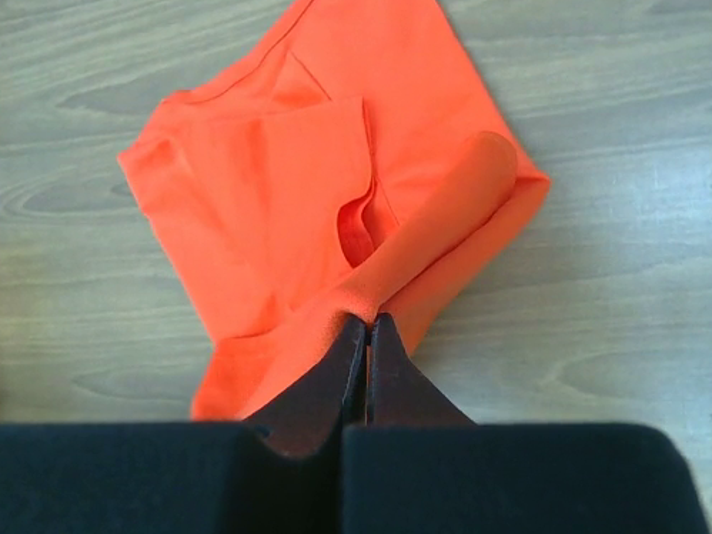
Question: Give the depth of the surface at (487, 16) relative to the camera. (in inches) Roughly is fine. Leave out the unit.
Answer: 13

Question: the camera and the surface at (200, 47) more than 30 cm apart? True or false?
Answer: True

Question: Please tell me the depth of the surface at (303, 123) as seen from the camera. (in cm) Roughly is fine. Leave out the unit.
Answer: 36

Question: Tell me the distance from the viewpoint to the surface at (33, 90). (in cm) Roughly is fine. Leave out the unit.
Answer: 47

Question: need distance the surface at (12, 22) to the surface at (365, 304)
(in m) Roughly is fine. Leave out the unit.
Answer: 0.48

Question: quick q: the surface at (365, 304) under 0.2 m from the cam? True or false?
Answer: True

